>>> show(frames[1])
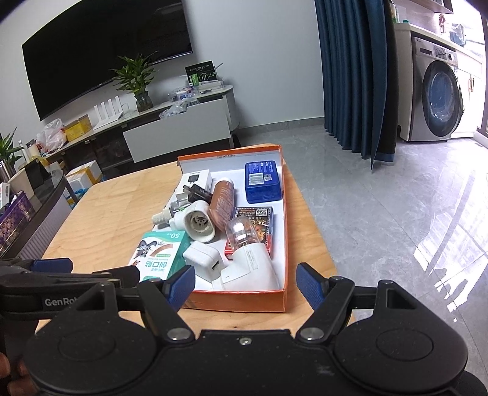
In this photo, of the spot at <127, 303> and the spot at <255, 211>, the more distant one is the spot at <255, 211>.
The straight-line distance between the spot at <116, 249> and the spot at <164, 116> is one hundred one centimetres.
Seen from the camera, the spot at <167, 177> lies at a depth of fifty-two centimetres.
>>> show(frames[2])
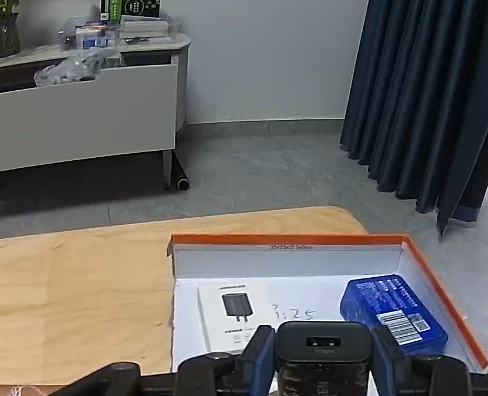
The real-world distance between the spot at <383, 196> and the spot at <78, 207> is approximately ninety-eight centimetres.
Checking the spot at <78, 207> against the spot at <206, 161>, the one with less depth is the spot at <78, 207>.
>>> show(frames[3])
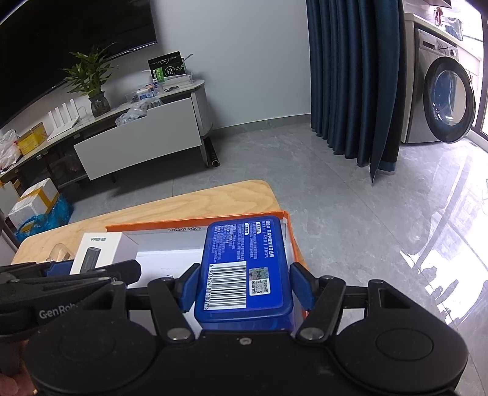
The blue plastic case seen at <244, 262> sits thirteen centimetres from the camera.
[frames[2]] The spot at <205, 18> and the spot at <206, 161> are fifty-two centimetres apart.
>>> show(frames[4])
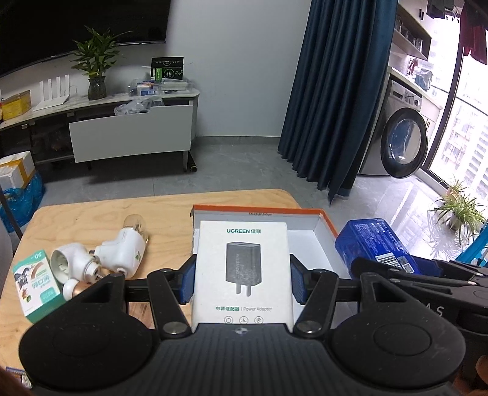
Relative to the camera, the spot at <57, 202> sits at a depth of eighty-nine centimetres.
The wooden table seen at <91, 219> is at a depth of thirty-five centimetres.
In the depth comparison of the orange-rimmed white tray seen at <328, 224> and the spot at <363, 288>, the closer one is the spot at <363, 288>.
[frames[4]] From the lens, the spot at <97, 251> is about twenty-six centimetres away.
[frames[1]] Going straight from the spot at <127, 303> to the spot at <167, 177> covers forty-eight centimetres.
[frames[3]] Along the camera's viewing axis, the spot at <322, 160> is one hundred fourteen centimetres out.
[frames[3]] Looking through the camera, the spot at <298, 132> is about one hundred forty-two centimetres away.
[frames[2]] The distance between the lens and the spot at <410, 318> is thirty-two centimetres.
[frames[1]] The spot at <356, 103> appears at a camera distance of one hundred six centimetres.
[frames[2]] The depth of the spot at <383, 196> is one hundred forty-one centimetres.
